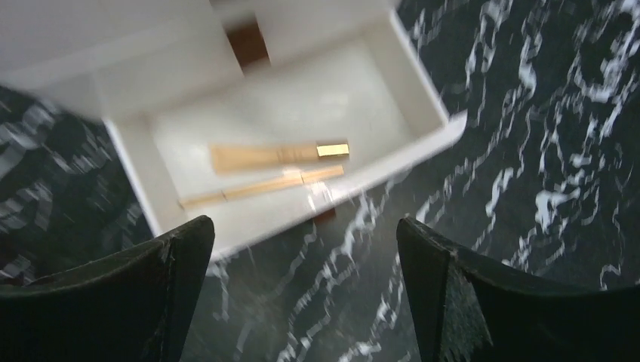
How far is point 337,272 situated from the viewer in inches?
12.48

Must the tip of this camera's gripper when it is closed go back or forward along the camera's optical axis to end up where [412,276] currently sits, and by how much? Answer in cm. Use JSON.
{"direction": "back", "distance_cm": 2.4}

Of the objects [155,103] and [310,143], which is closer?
[155,103]

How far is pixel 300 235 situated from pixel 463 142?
0.627ft

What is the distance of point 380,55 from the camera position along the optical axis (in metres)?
0.311

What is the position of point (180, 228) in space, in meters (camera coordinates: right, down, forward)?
(-0.053, 0.016, 0.123)

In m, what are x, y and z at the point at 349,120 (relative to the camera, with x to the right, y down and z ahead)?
(0.029, -0.064, 0.328)

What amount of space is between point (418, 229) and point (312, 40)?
0.181 metres

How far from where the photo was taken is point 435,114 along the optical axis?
261 millimetres

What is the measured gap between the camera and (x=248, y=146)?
321mm

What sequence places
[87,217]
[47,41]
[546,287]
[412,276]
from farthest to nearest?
[87,217]
[47,41]
[412,276]
[546,287]

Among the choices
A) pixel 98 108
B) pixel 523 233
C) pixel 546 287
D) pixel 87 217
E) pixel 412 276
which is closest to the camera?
pixel 546 287

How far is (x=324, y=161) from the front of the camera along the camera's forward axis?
1.064ft

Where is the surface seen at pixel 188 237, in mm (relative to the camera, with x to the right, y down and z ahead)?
(-49, 20, 121)

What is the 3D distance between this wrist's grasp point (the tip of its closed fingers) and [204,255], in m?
0.045

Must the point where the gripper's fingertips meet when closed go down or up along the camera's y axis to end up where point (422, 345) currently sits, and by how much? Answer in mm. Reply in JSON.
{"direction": "down", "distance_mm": 40}

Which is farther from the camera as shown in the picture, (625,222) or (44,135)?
(625,222)

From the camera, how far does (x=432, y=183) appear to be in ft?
1.081

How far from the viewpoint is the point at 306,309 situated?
0.312 m

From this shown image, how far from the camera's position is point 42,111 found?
0.316 m

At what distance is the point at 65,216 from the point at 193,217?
12.2 cm

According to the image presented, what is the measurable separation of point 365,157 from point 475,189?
0.117 metres

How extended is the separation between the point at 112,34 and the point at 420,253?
0.594ft

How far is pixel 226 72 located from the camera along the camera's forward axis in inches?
9.07

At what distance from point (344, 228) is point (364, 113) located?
0.117 metres

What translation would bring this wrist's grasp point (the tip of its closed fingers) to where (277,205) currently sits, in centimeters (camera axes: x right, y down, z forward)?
(-3.3, 0.3, 16.4)

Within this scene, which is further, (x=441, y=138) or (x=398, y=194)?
(x=398, y=194)
